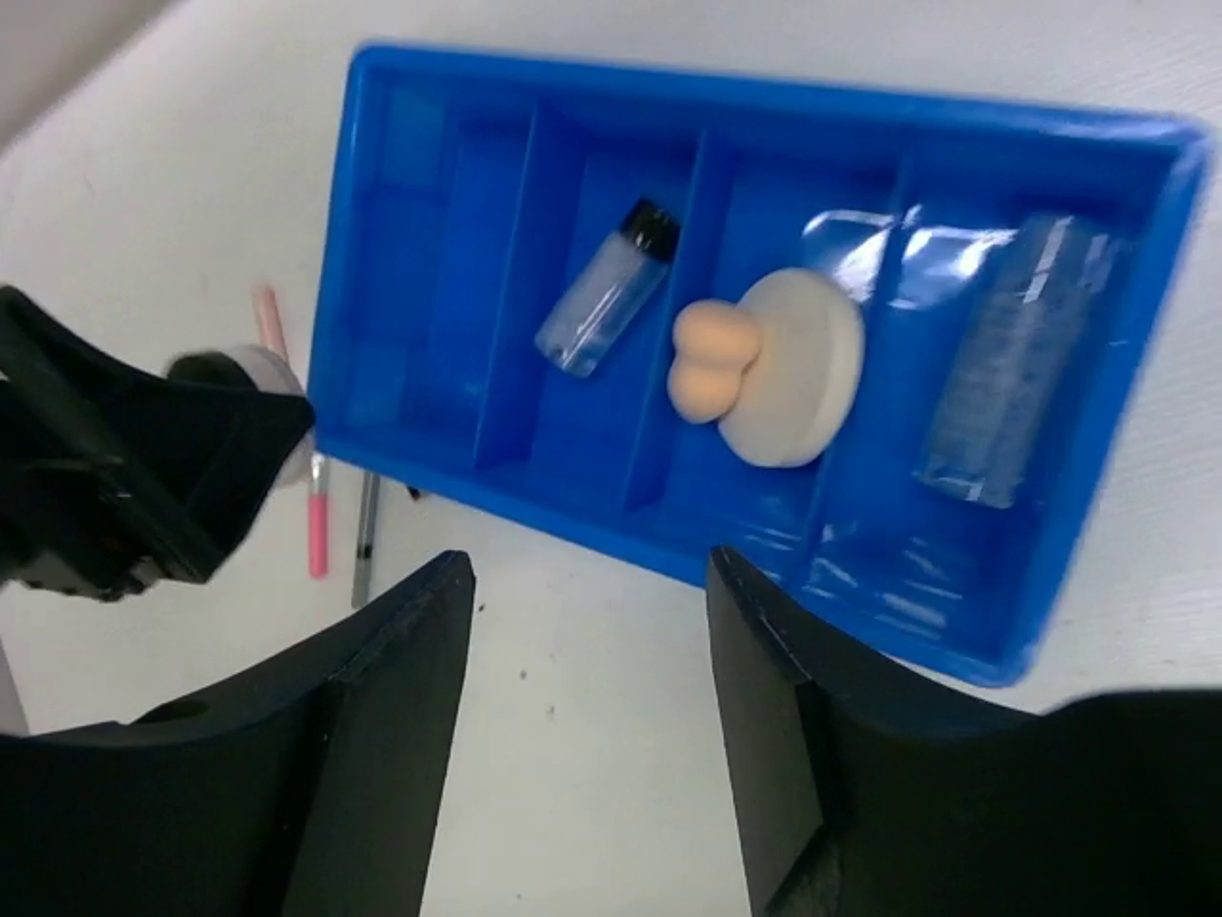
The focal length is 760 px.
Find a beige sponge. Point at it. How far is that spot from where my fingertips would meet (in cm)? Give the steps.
Where the fingertips would meet: at (588, 561), depth ≈ 14.9 cm
Beige sponge: at (716, 363), depth ≈ 33.2 cm
Ahead = object depth - fingertip depth = 33.2 - 14.9 = 18.3 cm
Right of the fingertips ≈ 5.0 cm
Down from the fingertips ≈ -6.3 cm
Distance = √(ahead² + right² + down²) = √(18.3² + 5.0² + (-6.3)²) = 20.0 cm
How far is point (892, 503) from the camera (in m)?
0.356
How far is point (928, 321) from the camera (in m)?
0.341
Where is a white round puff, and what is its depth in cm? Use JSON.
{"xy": [799, 363], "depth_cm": 31.4}
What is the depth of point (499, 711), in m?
0.464
